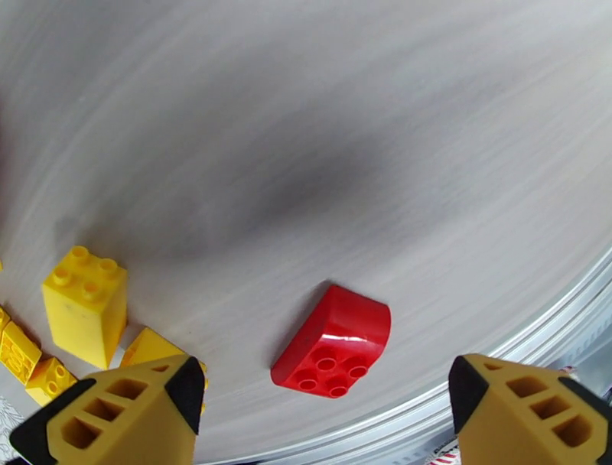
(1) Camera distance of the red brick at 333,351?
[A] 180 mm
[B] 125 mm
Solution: B
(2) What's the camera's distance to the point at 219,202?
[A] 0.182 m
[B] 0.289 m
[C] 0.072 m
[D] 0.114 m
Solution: D
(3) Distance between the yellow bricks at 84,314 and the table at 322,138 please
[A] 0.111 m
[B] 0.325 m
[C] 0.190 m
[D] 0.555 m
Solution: A
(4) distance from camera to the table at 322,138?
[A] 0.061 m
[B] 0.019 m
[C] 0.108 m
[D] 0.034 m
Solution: C
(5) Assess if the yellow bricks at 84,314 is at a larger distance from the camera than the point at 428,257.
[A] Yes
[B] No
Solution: B
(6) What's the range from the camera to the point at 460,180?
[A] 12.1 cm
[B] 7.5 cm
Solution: A
